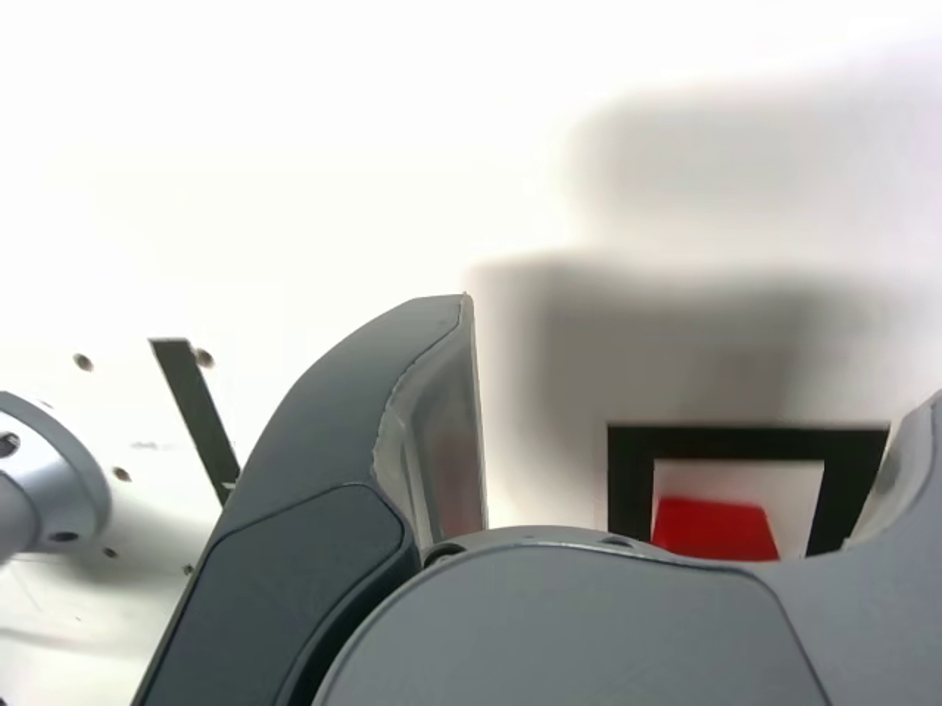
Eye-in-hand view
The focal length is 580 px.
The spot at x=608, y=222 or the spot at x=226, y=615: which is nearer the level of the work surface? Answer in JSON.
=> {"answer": "spot at x=608, y=222"}
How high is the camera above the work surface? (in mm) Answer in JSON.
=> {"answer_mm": 187}
